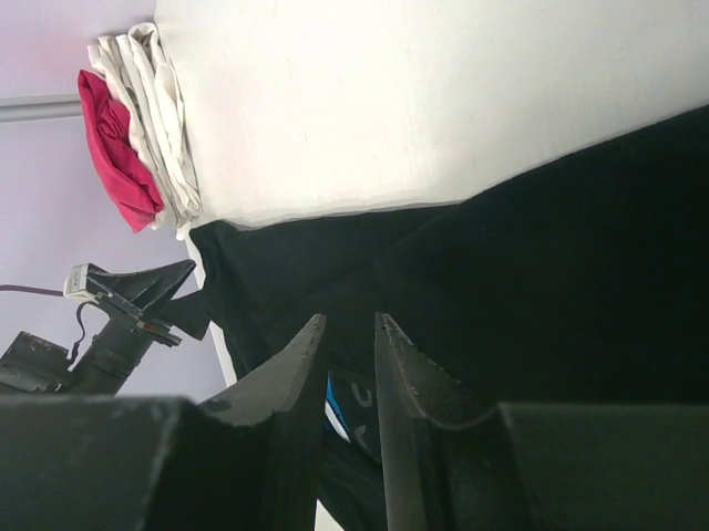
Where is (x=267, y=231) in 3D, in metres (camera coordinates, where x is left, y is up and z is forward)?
(0.069, 0.031, 0.337)

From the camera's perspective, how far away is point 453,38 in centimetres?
14.3

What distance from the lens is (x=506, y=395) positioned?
0.16 meters

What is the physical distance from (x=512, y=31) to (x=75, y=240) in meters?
0.83

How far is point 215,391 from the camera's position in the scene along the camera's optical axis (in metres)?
0.90

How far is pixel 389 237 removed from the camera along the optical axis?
0.661ft

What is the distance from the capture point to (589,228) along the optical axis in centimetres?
11.5

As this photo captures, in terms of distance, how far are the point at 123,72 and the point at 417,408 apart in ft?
2.02

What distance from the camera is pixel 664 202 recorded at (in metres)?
0.10

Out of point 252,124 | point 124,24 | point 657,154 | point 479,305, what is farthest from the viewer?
point 124,24

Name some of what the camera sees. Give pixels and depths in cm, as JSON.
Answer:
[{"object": "white t-shirts", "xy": [155, 111], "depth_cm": 52.2}]

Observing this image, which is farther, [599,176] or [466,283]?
[466,283]

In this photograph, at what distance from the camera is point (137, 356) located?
19.98 inches

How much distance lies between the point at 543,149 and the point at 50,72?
0.74m

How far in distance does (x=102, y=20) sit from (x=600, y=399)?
616mm

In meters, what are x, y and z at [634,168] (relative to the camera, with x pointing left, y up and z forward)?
(-0.066, 0.025, 0.102)

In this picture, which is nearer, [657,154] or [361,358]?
[657,154]

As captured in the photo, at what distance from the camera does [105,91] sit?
21.11 inches
